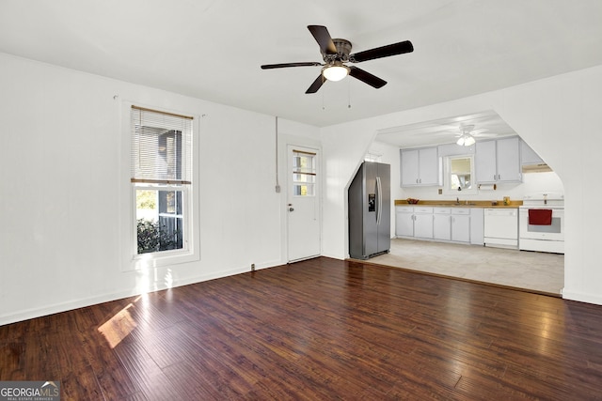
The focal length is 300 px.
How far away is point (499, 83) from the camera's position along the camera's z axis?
358cm

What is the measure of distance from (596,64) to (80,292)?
595 centimetres

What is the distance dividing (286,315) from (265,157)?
2.72 metres

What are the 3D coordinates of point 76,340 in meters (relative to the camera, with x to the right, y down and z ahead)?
(-1.87, 1.17, 2.48)

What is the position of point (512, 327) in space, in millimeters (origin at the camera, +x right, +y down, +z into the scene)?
(1902, 1144, 2686)

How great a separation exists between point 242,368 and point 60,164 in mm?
2791

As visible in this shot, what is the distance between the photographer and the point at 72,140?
317cm

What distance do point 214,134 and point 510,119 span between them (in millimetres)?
3913

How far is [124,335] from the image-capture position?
101 inches

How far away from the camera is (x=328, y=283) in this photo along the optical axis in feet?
13.5

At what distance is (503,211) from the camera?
6.40m

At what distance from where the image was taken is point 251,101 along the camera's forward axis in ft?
14.0

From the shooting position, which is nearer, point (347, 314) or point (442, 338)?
point (442, 338)

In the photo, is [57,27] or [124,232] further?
[124,232]

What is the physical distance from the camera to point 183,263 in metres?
4.01

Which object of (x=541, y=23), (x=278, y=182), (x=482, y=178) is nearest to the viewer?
(x=541, y=23)

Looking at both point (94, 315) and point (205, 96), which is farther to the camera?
point (205, 96)

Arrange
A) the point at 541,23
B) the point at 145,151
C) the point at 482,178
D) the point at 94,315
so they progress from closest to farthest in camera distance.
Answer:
1. the point at 541,23
2. the point at 94,315
3. the point at 145,151
4. the point at 482,178

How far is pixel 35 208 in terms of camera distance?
9.73 feet

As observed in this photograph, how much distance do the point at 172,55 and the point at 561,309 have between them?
15.3ft

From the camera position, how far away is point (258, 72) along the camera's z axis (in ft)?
10.7

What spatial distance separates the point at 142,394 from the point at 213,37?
2673 mm

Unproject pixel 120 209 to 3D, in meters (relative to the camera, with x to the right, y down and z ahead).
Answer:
(-2.10, 0.11, 3.47)
